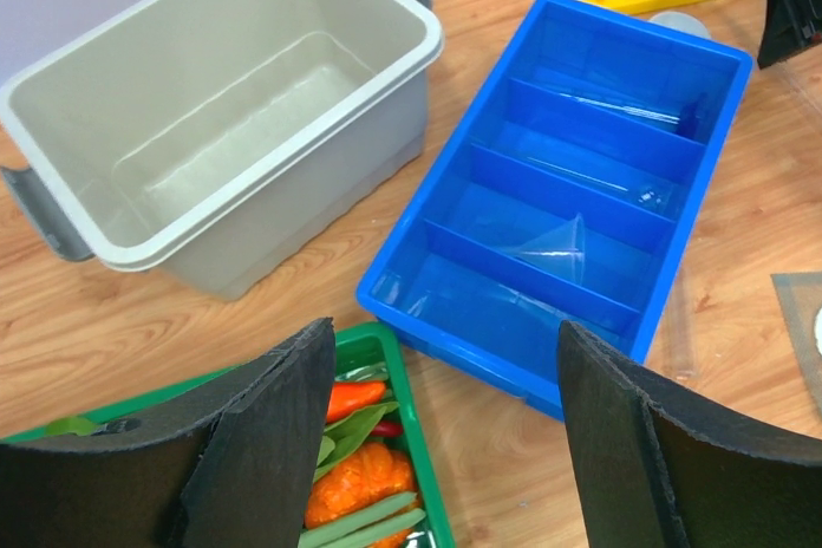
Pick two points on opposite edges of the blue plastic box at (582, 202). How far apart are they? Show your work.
Physical size ≈ 19.6 cm
Edge pixels: (451, 137), (683, 252)
Apparent size = √((683 − 451)² + (252 − 137)²) = 259 px
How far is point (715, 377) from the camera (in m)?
0.409
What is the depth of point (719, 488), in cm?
6.2
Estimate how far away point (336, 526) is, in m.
0.314
